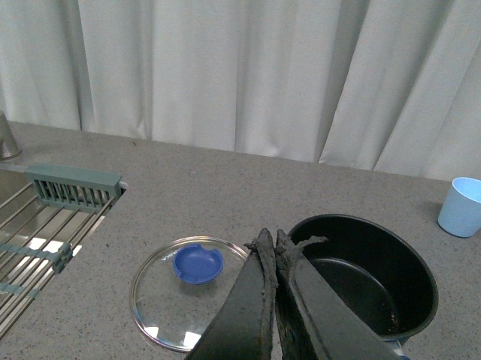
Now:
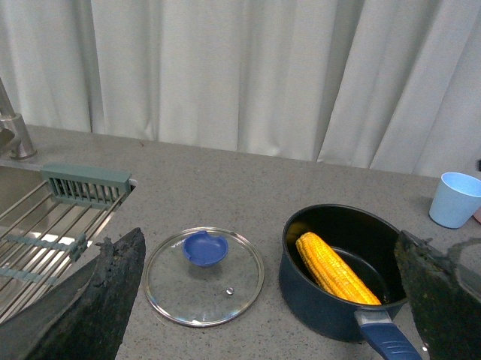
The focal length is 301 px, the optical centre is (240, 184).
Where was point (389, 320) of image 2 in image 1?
[400, 350]
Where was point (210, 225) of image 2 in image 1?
[204, 234]
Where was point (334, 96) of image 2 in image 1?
[337, 94]
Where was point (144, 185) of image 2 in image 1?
[135, 189]
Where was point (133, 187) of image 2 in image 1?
[123, 190]
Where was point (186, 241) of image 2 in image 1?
[178, 255]
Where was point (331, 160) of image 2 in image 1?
[333, 162]
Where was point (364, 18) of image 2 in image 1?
[372, 10]
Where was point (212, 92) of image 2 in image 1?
[208, 89]
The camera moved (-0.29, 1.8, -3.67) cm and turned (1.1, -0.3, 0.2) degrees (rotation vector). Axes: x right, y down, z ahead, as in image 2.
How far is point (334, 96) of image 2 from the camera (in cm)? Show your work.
Match in image 1: (337, 94)
Lens distortion: small
With the camera's turn undone = (337, 94) rotated by (-1.1, 0.3, -0.2) degrees = (338, 100)
Disparity in x = 338 − 334 = 4 px, too small to triangulate
Depth ≈ 63.5 cm
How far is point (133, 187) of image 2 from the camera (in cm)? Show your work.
Match in image 1: (123, 190)
Lens distortion: small
With the camera's turn undone = (123, 190) rotated by (-1.1, 0.3, -0.2) degrees = (125, 196)
Disparity in y = 196 − 187 = 9 px, too small to triangulate
Depth ≈ 62.6 cm
